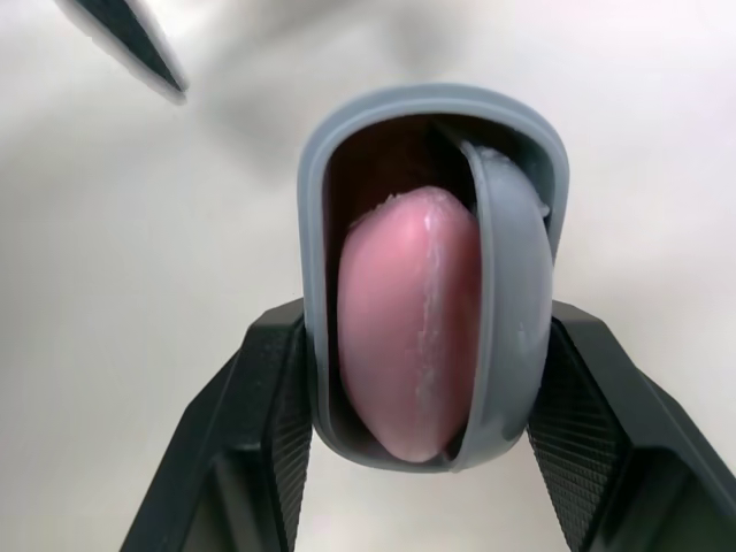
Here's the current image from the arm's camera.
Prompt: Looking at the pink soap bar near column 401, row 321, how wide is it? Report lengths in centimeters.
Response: roughly 2.0 centimeters

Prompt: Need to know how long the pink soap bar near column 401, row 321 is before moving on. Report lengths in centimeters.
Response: 3.9 centimeters.

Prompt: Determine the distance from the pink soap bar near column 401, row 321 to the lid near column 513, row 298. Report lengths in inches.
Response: 0.6 inches

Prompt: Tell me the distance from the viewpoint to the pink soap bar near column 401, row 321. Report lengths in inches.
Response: Roughly 2.4 inches from the viewpoint.

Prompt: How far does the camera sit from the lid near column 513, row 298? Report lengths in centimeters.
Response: Around 5.9 centimeters.

